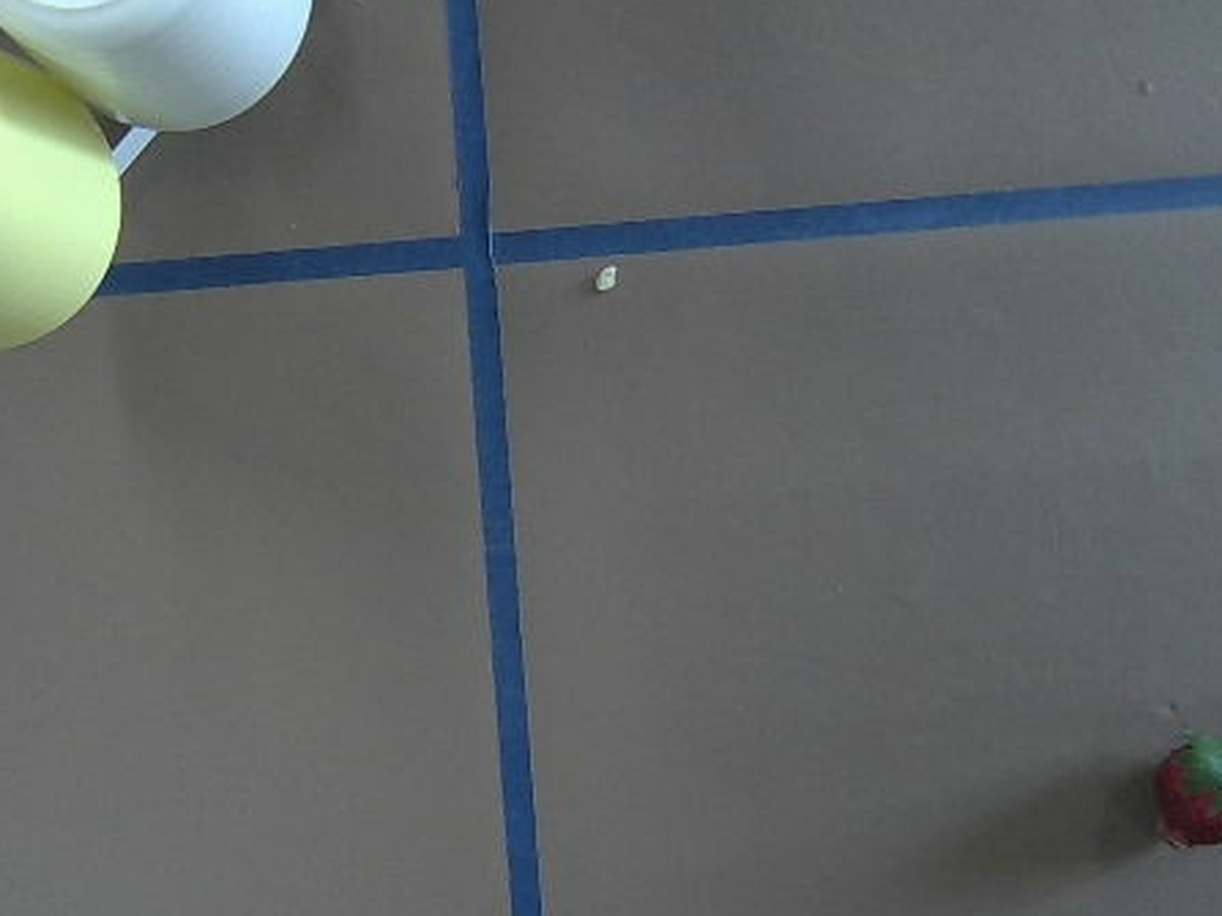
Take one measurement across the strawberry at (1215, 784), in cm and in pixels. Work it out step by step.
Actual size ≈ 3.1 cm
Endpoints: (1212, 737), (1220, 844)
Apparent size = √((1220 - 1212)² + (844 - 737)²) = 107 px
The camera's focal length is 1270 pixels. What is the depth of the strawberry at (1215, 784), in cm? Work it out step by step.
Distance from the camera = focal length × actual size / apparent size = 1270 × 3.1 / 107 = 36.8 cm
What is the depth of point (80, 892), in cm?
41.5
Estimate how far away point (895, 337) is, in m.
0.393
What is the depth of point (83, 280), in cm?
31.2
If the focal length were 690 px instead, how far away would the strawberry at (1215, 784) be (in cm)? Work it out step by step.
Distance from the camera = focal length × actual size / apparent size = 690 × 3.1 / 107 = 20.0 cm
